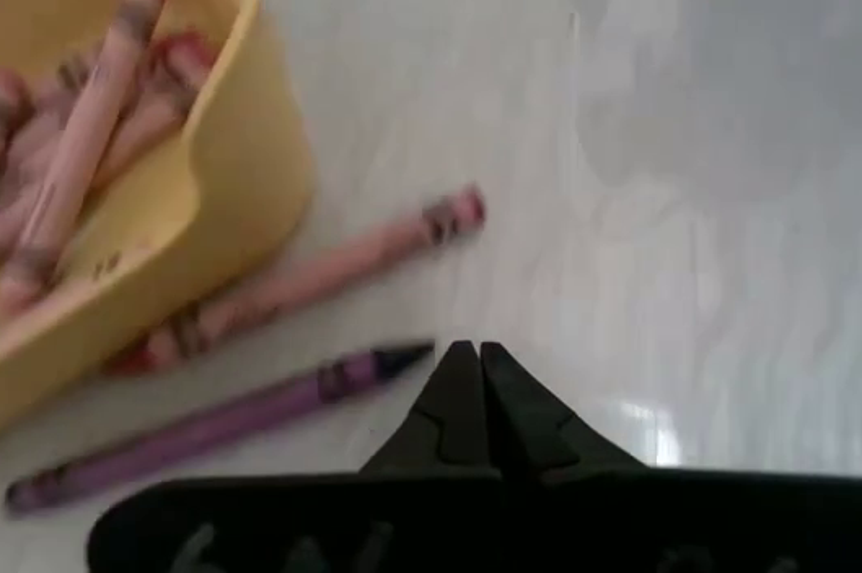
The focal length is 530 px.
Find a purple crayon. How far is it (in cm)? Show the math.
Location: (214, 427)
Edge pixels: (5, 504), (432, 346)
Span in pixels = √((432 − 5)² + (504 − 346)²) = 455 px
Real span ≈ 12.5 cm
Depth = focal length × real span ÷ span in pixels = 530 × 12.5 ÷ 455 = 14.6 cm
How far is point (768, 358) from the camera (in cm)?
14.6
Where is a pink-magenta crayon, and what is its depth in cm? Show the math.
Location: (261, 301)
Edge pixels: (106, 368), (482, 204)
Span in pixels = √((482 − 106)² + (368 − 204)²) = 410 px
Real span ≈ 12.0 cm
Depth = focal length × real span ÷ span in pixels = 530 × 12.0 ÷ 410 = 15.5 cm
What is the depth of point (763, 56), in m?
0.177
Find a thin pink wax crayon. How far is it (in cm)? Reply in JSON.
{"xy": [48, 233], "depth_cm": 14.6}
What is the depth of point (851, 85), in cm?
17.1
